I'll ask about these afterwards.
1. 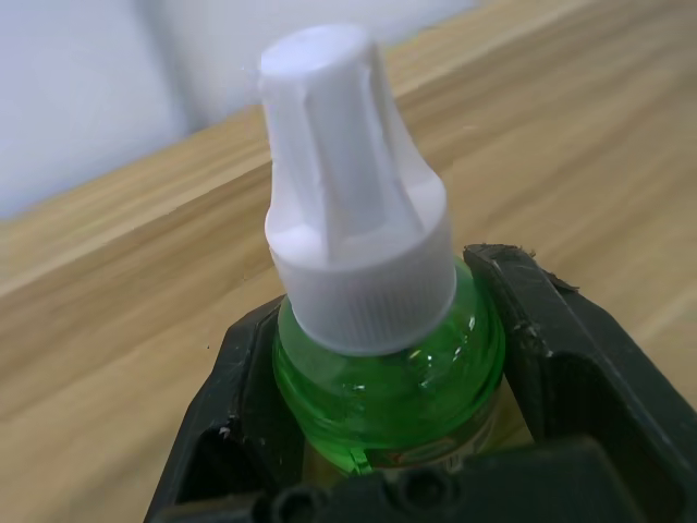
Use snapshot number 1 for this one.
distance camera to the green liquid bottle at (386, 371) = 6.8 centimetres
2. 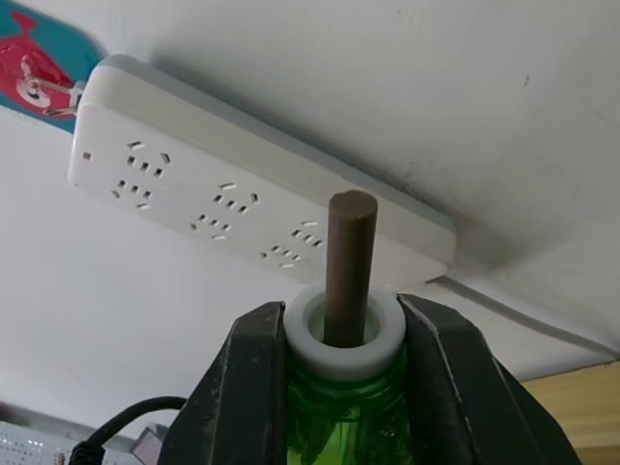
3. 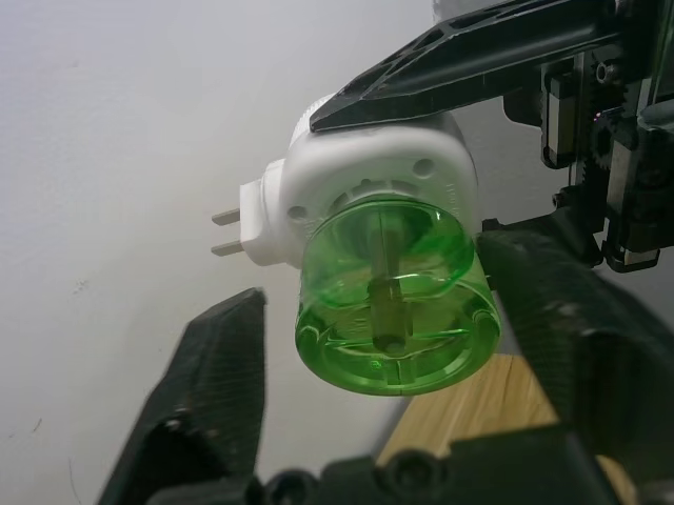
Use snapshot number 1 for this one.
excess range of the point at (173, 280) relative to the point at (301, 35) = 8.7 centimetres
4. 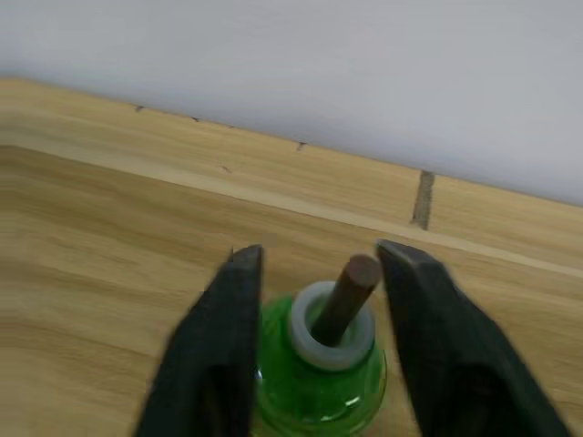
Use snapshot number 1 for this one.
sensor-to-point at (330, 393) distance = 6.9 centimetres
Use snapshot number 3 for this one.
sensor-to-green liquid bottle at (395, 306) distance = 9.5 centimetres
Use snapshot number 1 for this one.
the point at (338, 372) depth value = 6.9 centimetres
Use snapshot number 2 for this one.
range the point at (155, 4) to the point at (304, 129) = 7.8 centimetres
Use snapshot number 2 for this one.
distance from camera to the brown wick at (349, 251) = 7.9 centimetres
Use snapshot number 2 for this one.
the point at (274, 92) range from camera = 22.0 centimetres
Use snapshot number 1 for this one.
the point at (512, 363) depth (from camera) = 7.1 centimetres
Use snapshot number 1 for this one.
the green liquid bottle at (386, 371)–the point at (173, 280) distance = 10.7 centimetres
